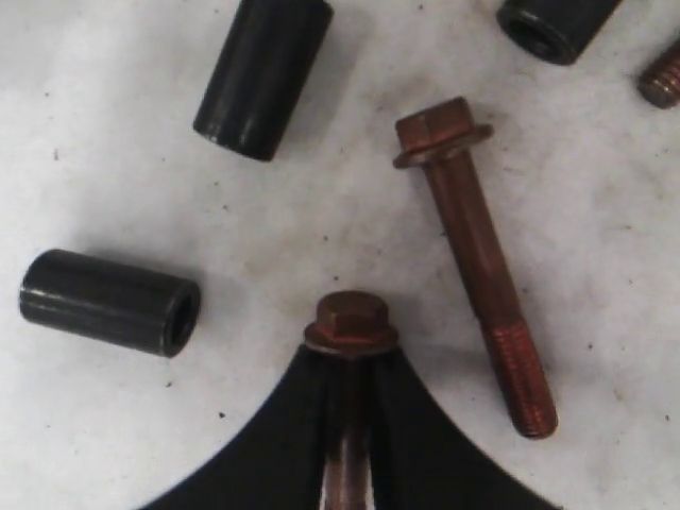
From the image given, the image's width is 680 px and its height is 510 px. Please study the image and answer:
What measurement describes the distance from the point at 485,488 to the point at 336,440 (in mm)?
47

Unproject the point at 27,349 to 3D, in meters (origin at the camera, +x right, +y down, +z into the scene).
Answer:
(-0.081, 0.030, 0.137)

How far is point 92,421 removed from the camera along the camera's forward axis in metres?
0.137

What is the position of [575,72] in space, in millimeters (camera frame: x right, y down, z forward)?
(48, -33, 109)

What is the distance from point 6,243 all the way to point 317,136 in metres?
0.083

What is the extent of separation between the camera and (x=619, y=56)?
0.108m

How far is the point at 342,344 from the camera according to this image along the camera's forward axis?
105 millimetres

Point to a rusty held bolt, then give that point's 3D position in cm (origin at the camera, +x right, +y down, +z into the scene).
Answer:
(351,324), at (0.2, 1.9, 10.6)

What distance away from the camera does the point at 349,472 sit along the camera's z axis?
0.355 feet

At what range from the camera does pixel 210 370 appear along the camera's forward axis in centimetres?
13.1

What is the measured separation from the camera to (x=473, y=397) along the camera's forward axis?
12.3cm

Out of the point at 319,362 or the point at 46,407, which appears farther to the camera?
the point at 46,407

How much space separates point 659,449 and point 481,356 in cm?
4.5

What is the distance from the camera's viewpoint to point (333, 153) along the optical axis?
119 millimetres

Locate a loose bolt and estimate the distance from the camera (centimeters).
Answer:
[473, 266], 10.9 centimeters

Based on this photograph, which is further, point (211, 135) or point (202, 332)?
point (202, 332)

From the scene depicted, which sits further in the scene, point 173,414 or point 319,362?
point 173,414

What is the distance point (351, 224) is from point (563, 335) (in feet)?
0.176

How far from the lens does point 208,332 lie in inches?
5.09
